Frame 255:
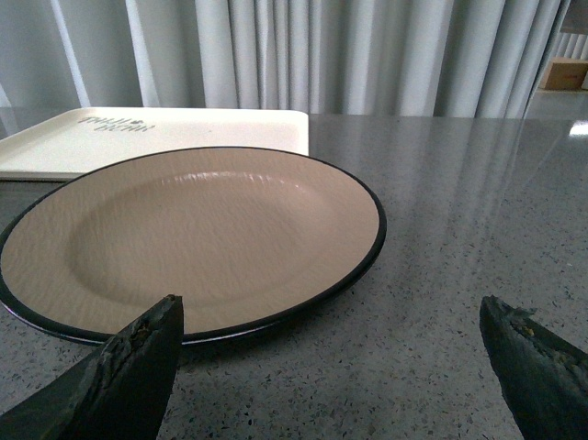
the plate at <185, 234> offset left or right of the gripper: Left by 8.7 cm
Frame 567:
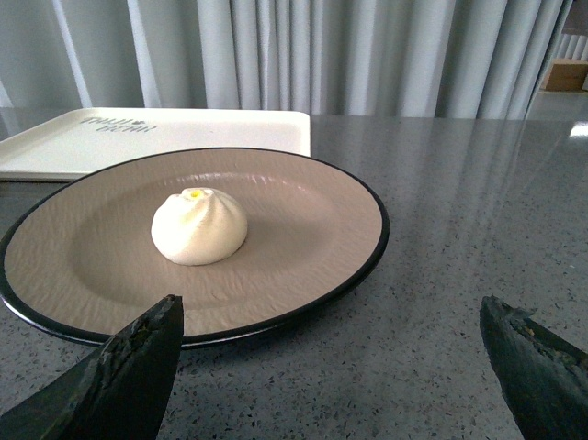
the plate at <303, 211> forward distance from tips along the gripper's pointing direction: 16.5 cm
